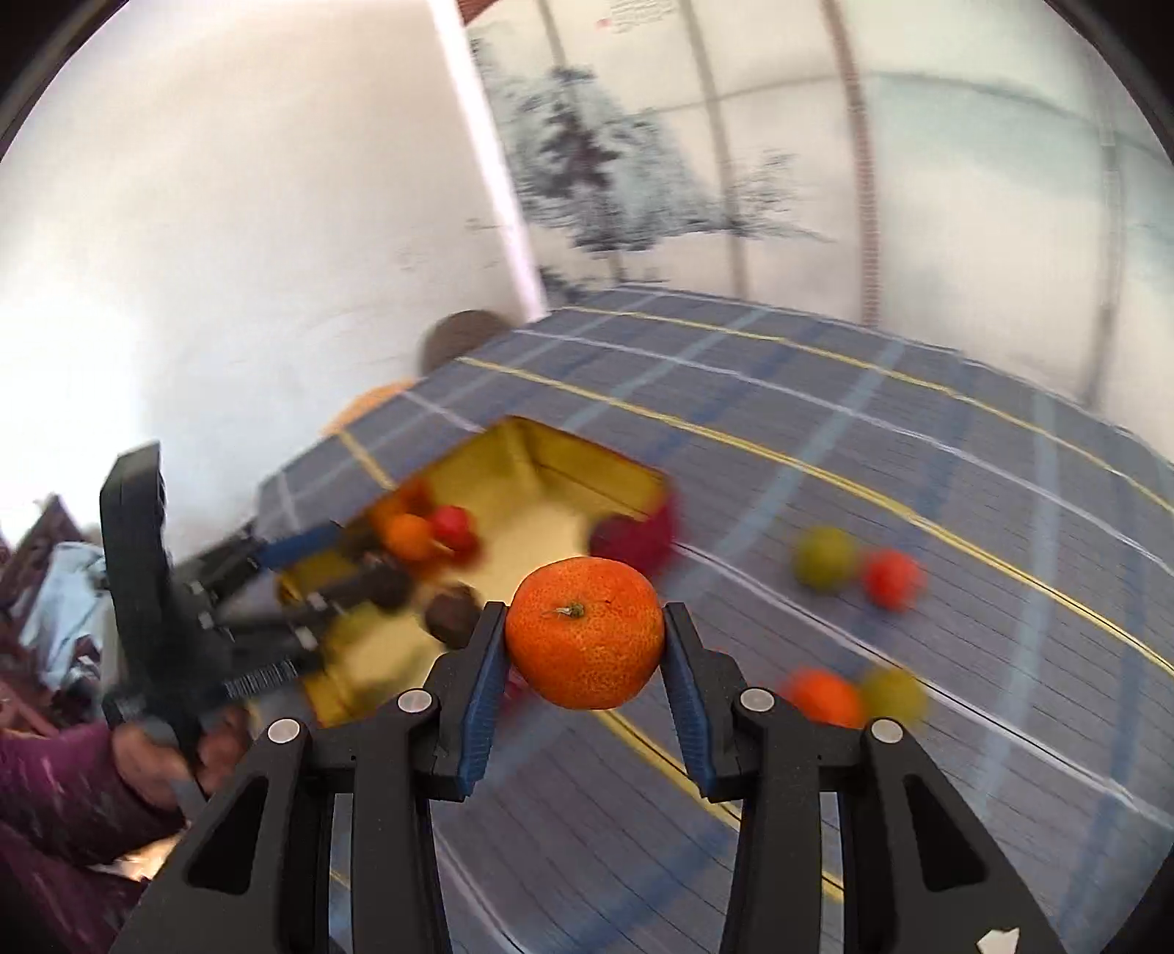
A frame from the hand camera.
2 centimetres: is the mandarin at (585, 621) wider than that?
Yes
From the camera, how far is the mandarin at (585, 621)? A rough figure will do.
Approximately 10 centimetres
